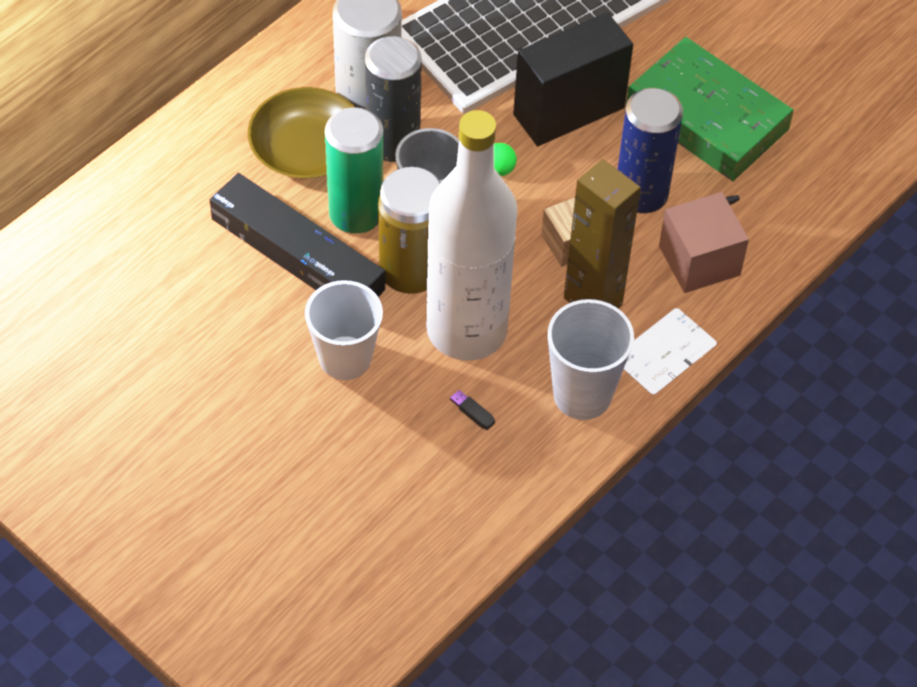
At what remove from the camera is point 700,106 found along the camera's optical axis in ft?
7.16

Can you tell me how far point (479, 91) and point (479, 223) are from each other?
0.36 m

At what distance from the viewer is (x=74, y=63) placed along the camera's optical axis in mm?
2375

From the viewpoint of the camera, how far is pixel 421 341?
2063 millimetres

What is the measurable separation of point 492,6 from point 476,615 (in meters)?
0.67

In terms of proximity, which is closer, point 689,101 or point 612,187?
point 612,187

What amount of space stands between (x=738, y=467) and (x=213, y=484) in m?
1.17

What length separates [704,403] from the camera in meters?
3.04

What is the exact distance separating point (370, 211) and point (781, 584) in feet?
3.39

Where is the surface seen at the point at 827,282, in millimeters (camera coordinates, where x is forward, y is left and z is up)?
(3153, -526, 87)

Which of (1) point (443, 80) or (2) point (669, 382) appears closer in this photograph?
(2) point (669, 382)

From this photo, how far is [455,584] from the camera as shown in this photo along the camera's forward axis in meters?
1.93

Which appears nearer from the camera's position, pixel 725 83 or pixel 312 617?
pixel 312 617

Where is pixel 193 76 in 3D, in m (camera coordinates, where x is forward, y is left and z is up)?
(2.573, 0.307, 0.310)

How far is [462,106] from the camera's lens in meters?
2.20

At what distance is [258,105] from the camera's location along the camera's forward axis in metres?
2.21

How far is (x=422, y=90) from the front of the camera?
222.7 centimetres
